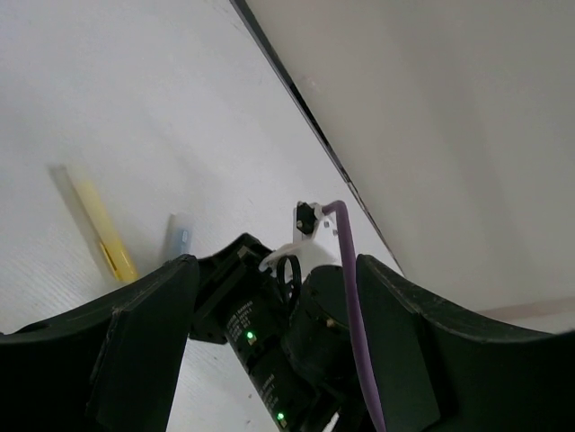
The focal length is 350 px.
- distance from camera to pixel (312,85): 0.683 m
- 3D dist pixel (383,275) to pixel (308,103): 0.653 m
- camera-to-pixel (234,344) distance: 0.272 m
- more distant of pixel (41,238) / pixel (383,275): pixel (41,238)
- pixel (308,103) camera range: 0.712 m
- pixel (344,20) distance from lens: 0.588 m
